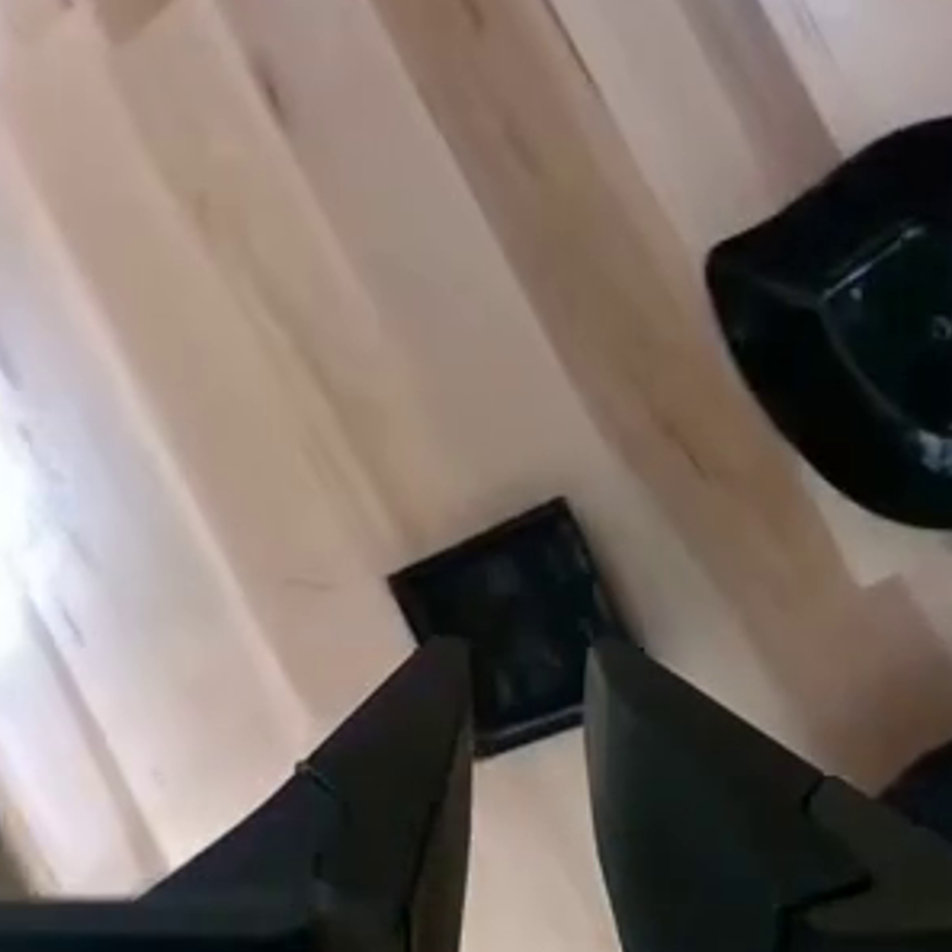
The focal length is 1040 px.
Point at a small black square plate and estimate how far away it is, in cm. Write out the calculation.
Location: (504, 597)
Edges: (476, 537), (566, 729)
Span in pixels = √((566 − 476)² + (729 − 537)²) = 212 px
True span ≈ 6.2 cm
Depth = focal length × true span / span in pixels = 1040 × 6.2 / 212 = 30.4 cm
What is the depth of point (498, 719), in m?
0.31
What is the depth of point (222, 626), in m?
0.36
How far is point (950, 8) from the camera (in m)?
0.24
